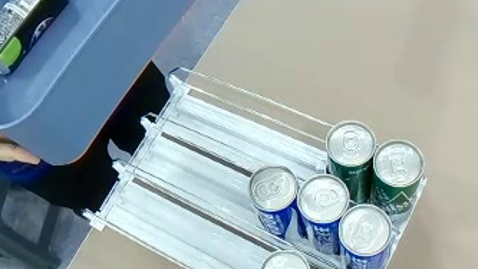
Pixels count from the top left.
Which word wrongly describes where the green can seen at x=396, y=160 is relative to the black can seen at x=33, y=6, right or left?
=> left
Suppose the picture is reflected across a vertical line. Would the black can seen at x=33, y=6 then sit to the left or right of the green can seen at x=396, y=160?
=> right
